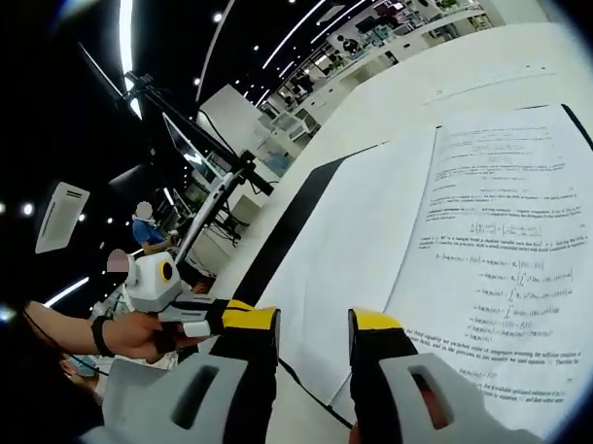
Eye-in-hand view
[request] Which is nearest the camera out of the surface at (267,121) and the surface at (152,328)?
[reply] The surface at (152,328)
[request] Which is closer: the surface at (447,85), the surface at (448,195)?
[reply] The surface at (448,195)
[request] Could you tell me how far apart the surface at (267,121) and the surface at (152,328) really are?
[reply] ~378.7 centimeters
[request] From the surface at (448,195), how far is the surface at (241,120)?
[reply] ~461.7 centimeters
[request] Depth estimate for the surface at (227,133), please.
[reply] ~389.9 centimeters
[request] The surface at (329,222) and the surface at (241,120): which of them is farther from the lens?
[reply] The surface at (241,120)
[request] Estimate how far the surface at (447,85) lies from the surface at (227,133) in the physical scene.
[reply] ~436.4 centimeters
